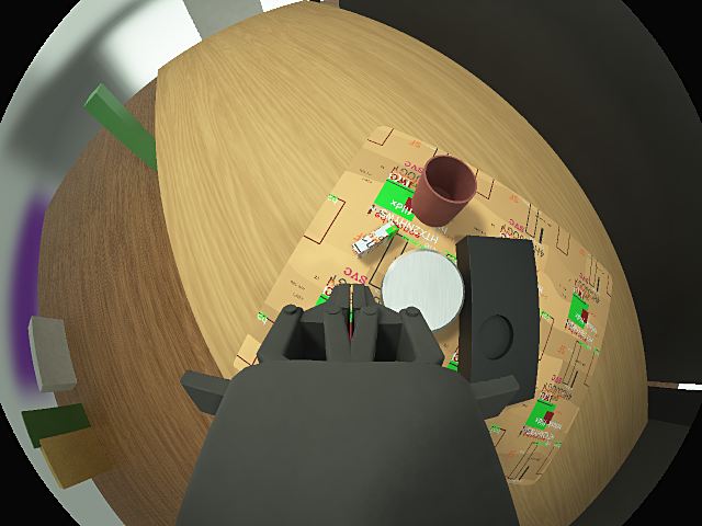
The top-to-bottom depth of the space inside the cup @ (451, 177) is 0.06 meters.
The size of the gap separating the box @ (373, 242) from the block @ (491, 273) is 0.07 meters.
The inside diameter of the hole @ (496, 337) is 0.05 meters.
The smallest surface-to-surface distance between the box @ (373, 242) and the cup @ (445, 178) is 0.03 meters.
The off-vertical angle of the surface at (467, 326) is 2 deg.
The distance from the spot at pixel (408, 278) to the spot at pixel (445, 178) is 0.13 meters.
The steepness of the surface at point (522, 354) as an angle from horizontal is 0 deg.
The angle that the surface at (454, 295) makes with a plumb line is 90 deg.
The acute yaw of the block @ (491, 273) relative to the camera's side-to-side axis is 88 deg.
